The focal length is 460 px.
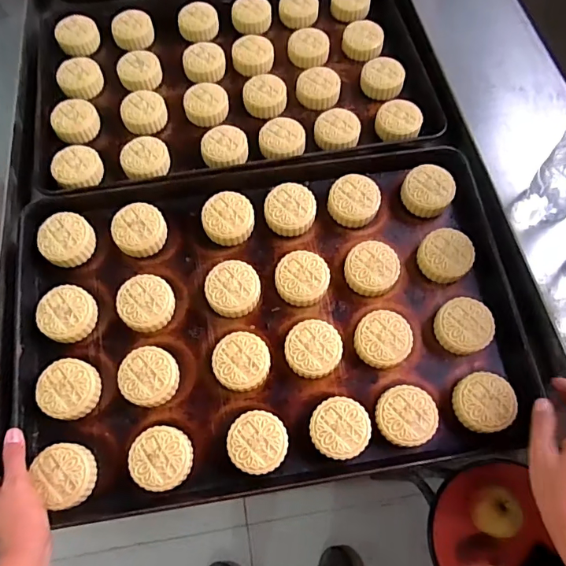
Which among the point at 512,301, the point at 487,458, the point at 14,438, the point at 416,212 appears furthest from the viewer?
the point at 487,458

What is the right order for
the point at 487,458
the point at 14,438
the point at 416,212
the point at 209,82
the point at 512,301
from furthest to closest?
1. the point at 487,458
2. the point at 209,82
3. the point at 416,212
4. the point at 512,301
5. the point at 14,438

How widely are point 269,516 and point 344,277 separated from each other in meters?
0.93

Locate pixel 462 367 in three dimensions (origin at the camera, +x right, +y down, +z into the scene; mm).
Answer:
(219, 103, 552)

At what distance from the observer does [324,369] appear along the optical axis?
1.731ft

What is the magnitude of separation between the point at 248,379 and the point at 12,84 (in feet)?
1.95

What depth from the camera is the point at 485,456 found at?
85.4cm

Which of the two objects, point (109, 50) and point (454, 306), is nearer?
point (454, 306)

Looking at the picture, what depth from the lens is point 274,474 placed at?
504mm

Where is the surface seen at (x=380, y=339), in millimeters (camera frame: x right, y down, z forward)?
(115, 68, 538)

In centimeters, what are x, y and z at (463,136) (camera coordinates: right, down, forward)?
(25.8, -20.8, 66.5)

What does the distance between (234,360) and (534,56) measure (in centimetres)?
66.0

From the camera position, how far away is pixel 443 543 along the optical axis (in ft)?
2.66

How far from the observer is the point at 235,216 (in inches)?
23.47

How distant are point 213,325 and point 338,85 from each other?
0.43 m

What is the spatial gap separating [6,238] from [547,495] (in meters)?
0.68

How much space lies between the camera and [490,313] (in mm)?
550

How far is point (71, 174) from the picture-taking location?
0.65 meters

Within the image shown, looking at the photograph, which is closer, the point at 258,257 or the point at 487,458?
the point at 258,257

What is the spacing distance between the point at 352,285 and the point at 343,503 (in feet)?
3.10

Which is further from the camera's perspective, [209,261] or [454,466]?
[454,466]

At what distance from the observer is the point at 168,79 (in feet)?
2.57

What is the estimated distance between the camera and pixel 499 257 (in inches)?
22.66
